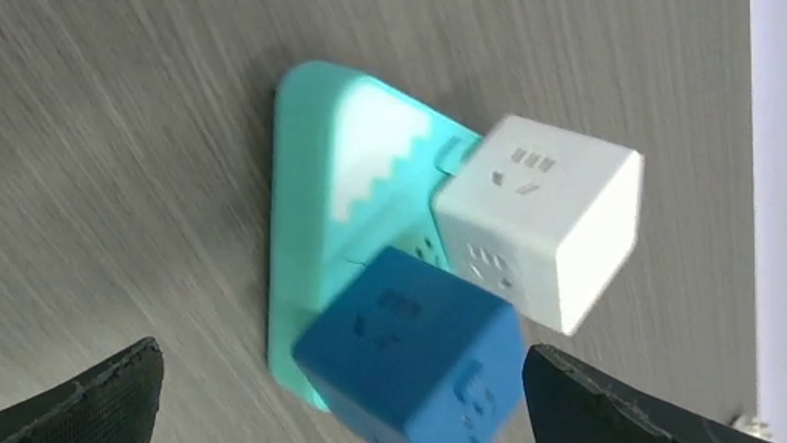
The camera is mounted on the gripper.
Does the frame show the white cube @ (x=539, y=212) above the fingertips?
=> yes
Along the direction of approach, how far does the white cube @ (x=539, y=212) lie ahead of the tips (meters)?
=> 0.081 m
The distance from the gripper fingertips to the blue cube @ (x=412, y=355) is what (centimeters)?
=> 5.6 cm
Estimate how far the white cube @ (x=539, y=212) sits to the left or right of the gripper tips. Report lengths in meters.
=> 0.070 m to the right
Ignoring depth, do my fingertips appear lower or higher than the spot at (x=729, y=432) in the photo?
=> higher
